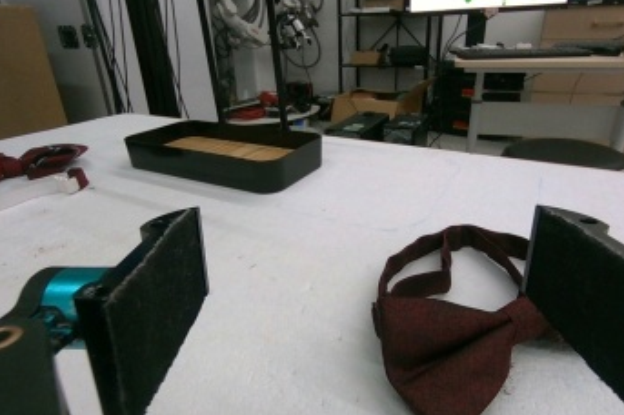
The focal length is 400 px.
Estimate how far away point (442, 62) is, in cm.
265.9
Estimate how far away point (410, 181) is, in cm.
36.0
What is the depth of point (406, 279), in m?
0.201
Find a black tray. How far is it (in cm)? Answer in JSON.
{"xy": [250, 146], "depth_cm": 44.2}
